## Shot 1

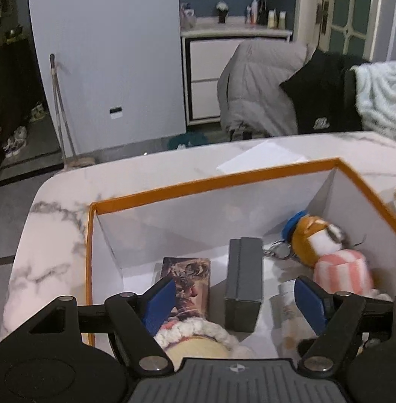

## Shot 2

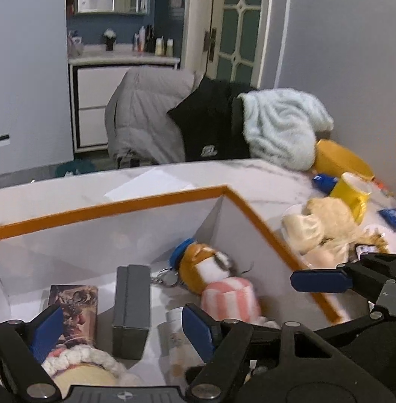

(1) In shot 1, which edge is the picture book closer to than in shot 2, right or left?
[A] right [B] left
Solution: [A]
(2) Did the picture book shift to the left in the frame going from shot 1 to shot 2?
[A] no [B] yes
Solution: [B]
